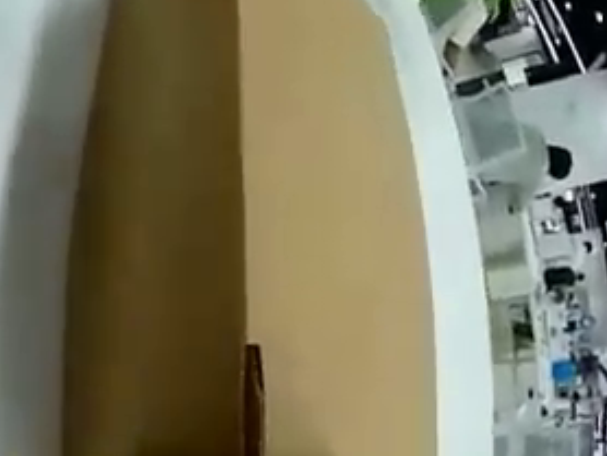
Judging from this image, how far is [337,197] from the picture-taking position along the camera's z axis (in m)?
0.15

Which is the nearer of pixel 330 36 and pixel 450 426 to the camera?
pixel 330 36

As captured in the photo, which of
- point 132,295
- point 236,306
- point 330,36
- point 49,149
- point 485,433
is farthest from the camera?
point 485,433

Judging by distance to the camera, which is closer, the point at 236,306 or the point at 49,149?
the point at 236,306

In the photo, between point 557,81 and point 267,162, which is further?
point 557,81

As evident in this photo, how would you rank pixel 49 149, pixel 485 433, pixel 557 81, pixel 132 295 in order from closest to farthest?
pixel 132 295
pixel 49 149
pixel 485 433
pixel 557 81

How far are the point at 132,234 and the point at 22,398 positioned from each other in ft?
0.23

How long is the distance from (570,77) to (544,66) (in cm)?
39.3

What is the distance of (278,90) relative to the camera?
0.14m

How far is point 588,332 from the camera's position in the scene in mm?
4971

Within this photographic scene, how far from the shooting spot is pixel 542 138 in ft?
8.63

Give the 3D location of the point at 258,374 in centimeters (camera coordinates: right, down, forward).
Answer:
(-1.0, 3.4, 10.3)

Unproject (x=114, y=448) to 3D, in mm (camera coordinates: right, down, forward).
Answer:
(-54, 66, 117)

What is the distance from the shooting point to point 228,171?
0.12 metres

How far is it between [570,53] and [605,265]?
8.967 ft

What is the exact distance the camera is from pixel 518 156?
2.43 m

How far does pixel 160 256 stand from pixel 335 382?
0.06 metres

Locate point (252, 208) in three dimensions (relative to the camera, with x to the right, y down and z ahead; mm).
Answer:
(-13, -5, 116)

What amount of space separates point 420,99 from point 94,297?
2.348 ft

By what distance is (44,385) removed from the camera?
0.456ft

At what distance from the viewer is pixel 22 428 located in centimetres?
12.7

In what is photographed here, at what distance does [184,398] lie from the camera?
0.11 metres

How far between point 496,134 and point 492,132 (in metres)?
0.03
